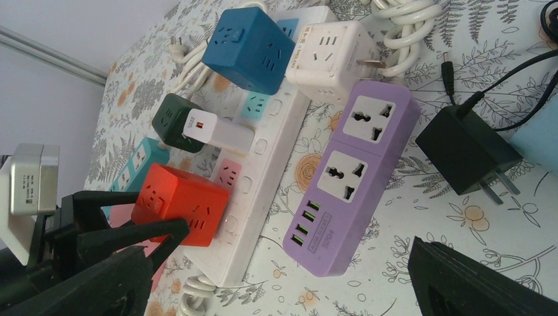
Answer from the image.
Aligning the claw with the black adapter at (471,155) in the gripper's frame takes 111 mm to the right and 2 mm up.
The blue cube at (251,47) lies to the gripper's left.
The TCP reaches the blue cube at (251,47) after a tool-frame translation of 34 mm to the left, 54 mm up and 206 mm forward.
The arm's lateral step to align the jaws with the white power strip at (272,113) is 16 mm to the left.
